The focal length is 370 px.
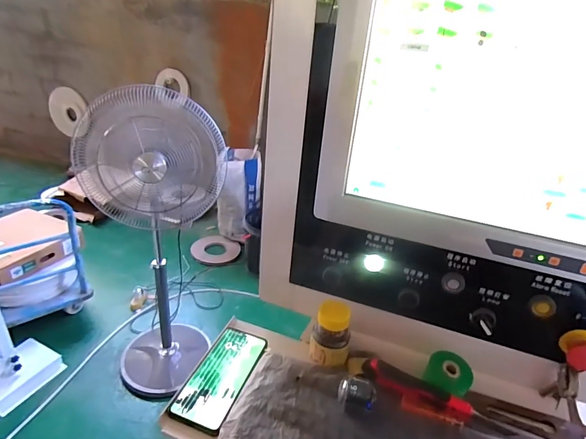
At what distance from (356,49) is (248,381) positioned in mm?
457

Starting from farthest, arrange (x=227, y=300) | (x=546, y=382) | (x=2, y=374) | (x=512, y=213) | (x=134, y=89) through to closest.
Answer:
(x=227, y=300), (x=2, y=374), (x=134, y=89), (x=546, y=382), (x=512, y=213)

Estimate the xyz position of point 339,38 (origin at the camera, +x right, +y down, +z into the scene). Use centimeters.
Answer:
(5.5, -21.4, 43.8)

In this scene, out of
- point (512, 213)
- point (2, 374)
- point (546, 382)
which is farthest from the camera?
point (2, 374)

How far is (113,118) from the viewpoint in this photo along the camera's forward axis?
1134 mm

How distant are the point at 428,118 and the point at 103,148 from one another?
105.0 cm

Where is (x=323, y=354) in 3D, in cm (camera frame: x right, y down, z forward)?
(4.4, 19.8, 54.3)

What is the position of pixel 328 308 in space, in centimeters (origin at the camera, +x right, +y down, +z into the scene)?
(5.2, 13.0, 54.5)

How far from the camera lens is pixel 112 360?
1.74 m

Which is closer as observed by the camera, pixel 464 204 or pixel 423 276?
pixel 464 204

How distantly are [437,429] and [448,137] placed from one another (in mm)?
366

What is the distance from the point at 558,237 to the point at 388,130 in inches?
9.40

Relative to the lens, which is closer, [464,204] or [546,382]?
[464,204]

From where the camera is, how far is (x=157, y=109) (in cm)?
120.5

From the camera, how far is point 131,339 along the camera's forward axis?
6.281 ft

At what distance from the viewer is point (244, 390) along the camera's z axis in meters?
0.51

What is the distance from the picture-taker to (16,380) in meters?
1.59

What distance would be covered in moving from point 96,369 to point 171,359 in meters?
0.33

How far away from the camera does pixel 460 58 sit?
40.7cm

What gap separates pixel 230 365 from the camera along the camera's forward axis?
1.808ft

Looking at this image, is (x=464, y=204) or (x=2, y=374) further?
(x=2, y=374)

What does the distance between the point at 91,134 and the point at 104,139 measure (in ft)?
0.13

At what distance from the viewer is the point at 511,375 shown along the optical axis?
21.99 inches
